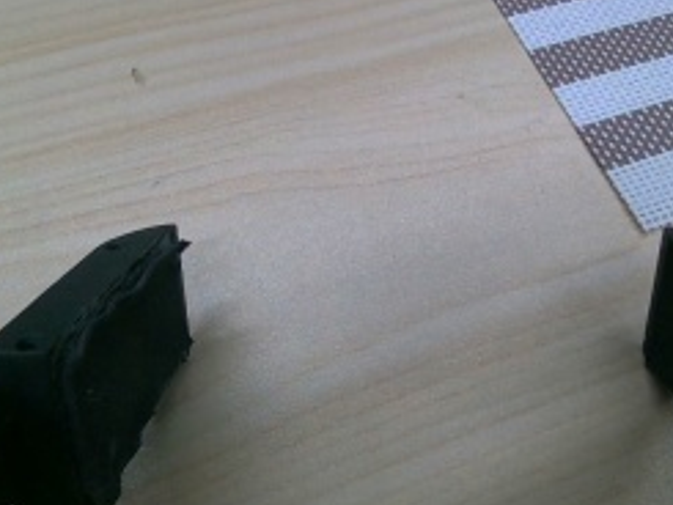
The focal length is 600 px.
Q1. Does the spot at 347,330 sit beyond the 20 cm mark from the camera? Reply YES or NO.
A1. NO.

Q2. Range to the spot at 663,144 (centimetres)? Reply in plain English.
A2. The distance between the lens and the spot at 663,144 is 11.7 cm.

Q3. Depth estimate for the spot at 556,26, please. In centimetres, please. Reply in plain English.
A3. Looking through the camera, the spot at 556,26 is about 13.3 cm away.

